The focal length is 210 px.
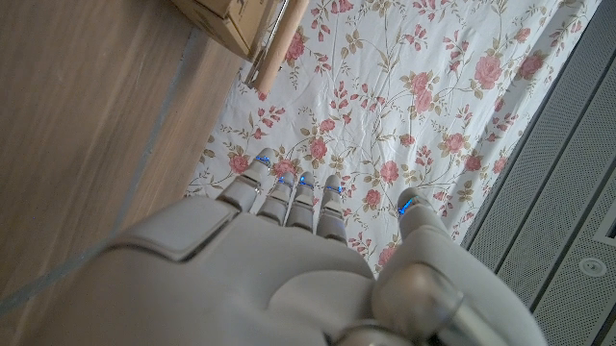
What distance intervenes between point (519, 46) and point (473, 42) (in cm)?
14.0

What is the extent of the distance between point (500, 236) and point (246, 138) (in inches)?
59.05

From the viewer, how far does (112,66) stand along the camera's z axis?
16.5cm

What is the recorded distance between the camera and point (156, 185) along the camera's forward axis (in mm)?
342

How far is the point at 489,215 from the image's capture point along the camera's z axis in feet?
4.296

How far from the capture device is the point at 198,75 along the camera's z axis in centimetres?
31.5

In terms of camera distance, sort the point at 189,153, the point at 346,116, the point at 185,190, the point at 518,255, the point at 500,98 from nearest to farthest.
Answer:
the point at 189,153
the point at 185,190
the point at 346,116
the point at 500,98
the point at 518,255

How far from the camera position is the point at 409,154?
2.138ft

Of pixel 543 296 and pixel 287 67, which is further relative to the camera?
pixel 543 296

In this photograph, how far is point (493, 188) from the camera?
4.335 feet

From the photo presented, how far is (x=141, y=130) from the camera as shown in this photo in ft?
0.781

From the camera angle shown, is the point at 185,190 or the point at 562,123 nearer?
the point at 185,190

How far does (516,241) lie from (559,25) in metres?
1.010

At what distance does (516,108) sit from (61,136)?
97.6 centimetres

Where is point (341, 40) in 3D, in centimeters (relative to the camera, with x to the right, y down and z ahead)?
(7.5, -33.4, 55.4)

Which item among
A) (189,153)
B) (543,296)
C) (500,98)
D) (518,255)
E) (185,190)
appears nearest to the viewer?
(189,153)

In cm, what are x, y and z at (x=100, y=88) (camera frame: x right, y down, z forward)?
(-16.2, -6.5, 16.4)

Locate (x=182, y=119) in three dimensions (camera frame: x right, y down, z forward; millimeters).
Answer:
(-198, -86, 327)

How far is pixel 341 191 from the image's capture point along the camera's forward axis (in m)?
0.644

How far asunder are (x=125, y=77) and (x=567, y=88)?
192.9cm

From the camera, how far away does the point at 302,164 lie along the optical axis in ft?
1.982

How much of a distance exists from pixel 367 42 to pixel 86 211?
0.628 m

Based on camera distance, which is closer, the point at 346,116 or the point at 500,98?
the point at 346,116
